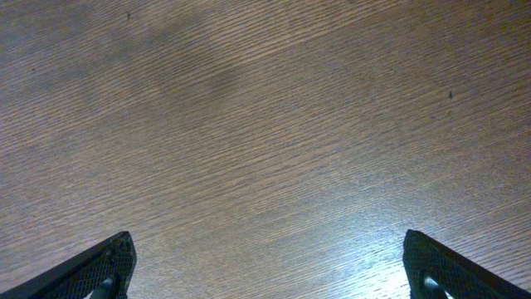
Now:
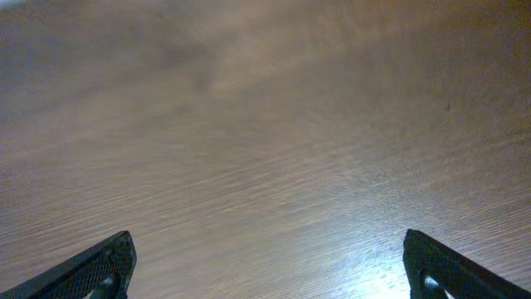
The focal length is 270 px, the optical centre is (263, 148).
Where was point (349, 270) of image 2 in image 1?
[340, 283]
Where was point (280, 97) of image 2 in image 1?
[255, 89]
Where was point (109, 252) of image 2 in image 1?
on the gripper
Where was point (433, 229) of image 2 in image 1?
[434, 235]
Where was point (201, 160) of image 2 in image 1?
[166, 165]
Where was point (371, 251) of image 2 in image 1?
[363, 261]
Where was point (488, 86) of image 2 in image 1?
[496, 69]
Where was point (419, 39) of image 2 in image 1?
[416, 16]
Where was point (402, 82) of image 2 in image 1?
[397, 67]
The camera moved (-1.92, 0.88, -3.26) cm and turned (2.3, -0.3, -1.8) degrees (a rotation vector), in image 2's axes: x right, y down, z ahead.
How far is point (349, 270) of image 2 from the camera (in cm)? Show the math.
Same point in image 1: (340, 283)
Lens distortion: small
Without the rotation = (340, 283) rotated by (-2.3, 0.3, 1.8) degrees = (339, 300)
Parallax in y = 300 − 270 = 30 px
Pixels from centre = 300 − 148 = 152 px
Depth = (focal length × move down − pixels from centre × move ahead) ÷ parallax = (270 × 0.88 − 152 × (-3.26)) ÷ 30 = (237.6 − (-495.52)) ÷ 30 = 733.12 ÷ 30 = 24.4 cm
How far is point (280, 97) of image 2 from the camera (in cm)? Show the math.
Same point in image 1: (255, 89)
Lens distortion: small
Without the rotation = (255, 89) rotated by (-2.3, 0.3, 1.8) degrees = (258, 100)
Parallax in x = 258 − 280 = -22 px
Pixels from centre = 258 − 263 = -5 px
Depth = (focal length × move right − pixels from centre × move ahead) ÷ parallax = (270 × (-1.92) − (-5) × (-3.26)) ÷ (-22) = (-518.4 − 16.3) ÷ (-22) = -534.7 ÷ (-22) = 24.3 cm
